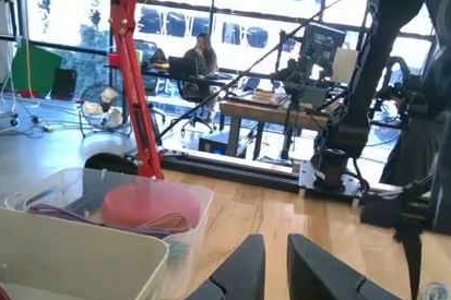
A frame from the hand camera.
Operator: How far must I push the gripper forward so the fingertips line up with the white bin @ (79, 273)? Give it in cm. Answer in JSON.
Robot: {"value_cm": 19.1}
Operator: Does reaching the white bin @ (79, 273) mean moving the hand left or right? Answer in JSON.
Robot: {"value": "left"}
